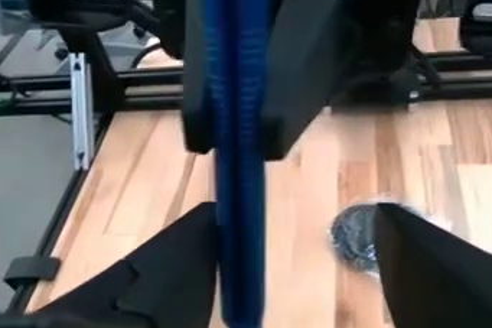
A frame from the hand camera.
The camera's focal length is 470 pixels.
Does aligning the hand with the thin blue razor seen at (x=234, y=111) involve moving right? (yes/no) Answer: no
